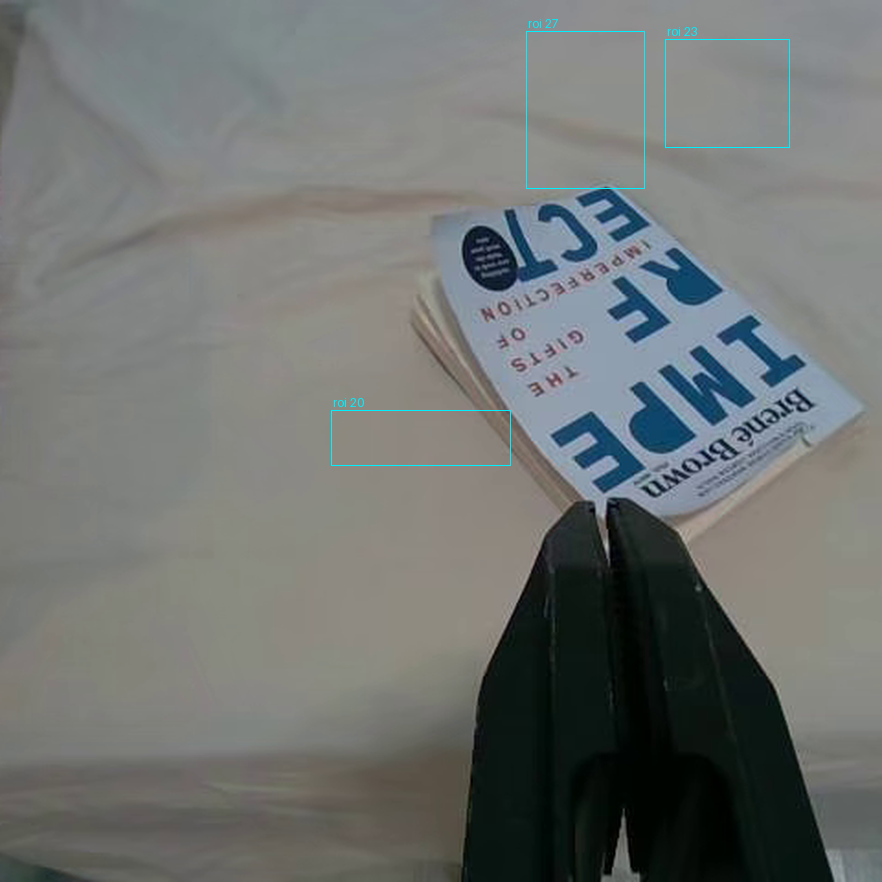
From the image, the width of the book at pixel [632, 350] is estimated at 20 cm.
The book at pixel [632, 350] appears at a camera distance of 37 cm.
